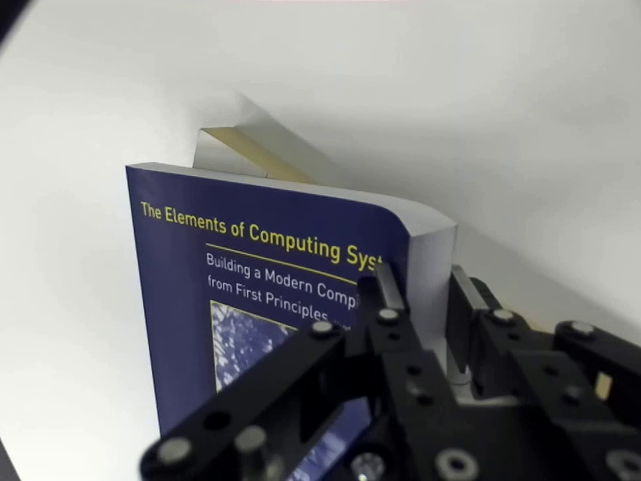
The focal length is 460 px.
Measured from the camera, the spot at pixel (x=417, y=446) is 7.3 centimetres away.
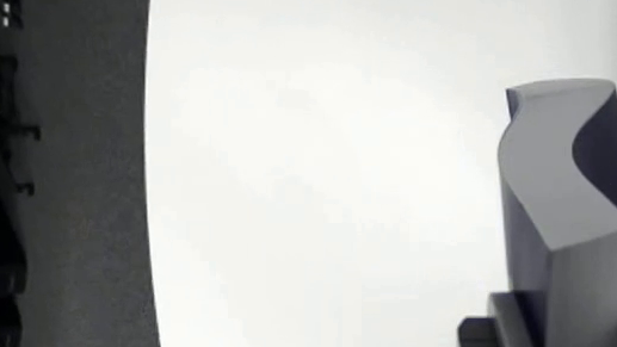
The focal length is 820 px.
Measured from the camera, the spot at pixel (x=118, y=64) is 275.2 centimetres away.
